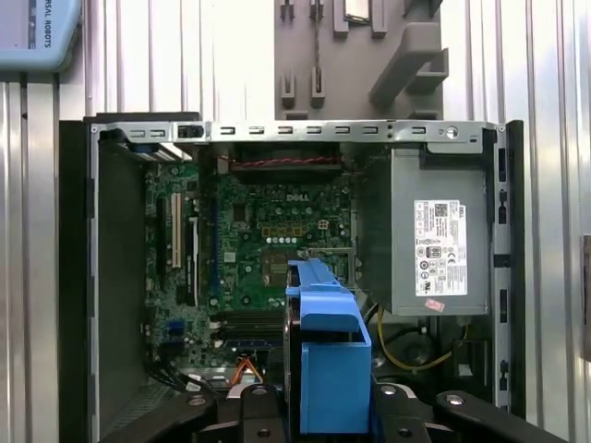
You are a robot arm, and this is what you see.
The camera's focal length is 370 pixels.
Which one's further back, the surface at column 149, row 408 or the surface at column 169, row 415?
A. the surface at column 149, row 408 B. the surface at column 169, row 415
A
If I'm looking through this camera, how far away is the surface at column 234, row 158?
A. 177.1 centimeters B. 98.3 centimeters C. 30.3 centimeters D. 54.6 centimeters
C
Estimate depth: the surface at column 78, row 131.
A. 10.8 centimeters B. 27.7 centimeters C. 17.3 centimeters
B
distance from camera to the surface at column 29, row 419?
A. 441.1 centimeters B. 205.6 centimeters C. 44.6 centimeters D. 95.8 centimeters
C
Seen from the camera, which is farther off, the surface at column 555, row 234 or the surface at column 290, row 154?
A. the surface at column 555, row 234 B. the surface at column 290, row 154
A
